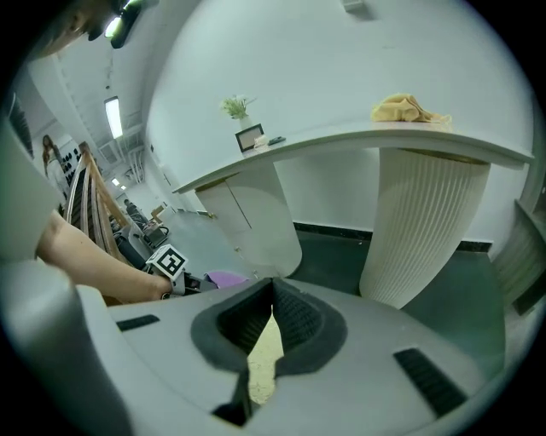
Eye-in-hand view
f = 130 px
Input: Pixel (313, 101) vs pixel (333, 154): is the first one farther from the camera? Return JSON.
Output: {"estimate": false}
Input: Along the viewing direction, how far away is pixel (182, 203), in mm? Return JSON.
Output: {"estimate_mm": 2817}
Input: So how far away from us is pixel (312, 231) in this picture, in mm? Return JSON.
Output: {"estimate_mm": 1039}
Input: More than 200 millimetres between the camera and pixel (377, 243)? Return JSON.
Output: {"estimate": true}
Input: Next, the distance between pixel (368, 292) and pixel (182, 203). I need it in mm. Return JSON.
Output: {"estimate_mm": 3660}
Input: Which has the larger depth value, pixel (368, 292) or pixel (333, 164)? Return JSON.
Output: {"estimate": "pixel (333, 164)"}
